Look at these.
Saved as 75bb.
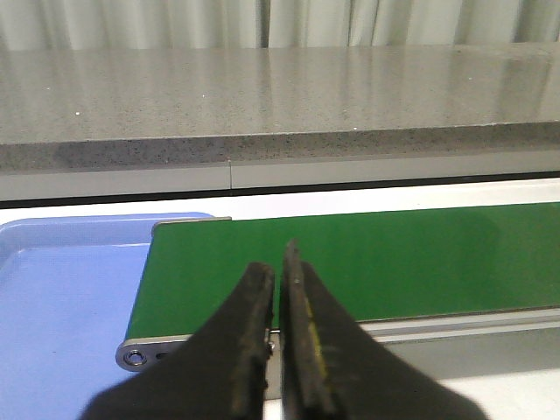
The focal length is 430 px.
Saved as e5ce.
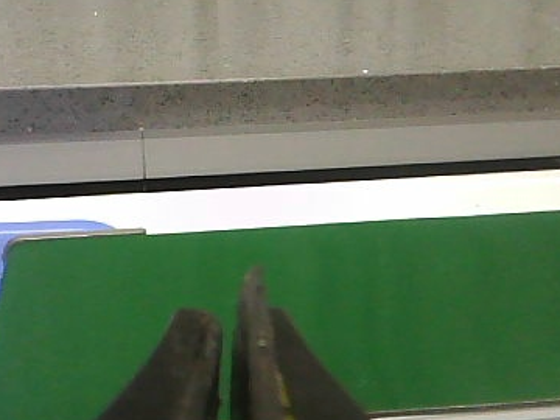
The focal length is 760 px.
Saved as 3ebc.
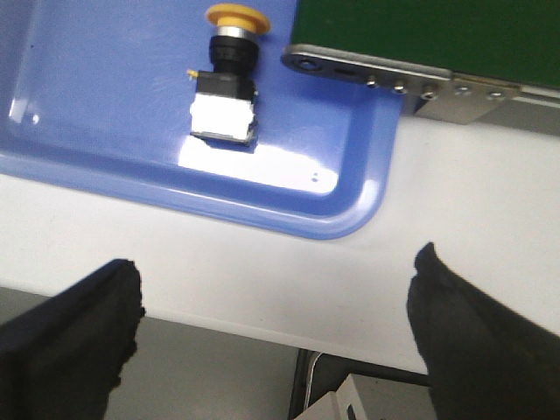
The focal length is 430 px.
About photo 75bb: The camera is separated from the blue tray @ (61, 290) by 443 millimeters.
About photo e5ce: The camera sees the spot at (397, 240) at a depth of 437 millimeters.
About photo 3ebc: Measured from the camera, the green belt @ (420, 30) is 209 millimeters away.
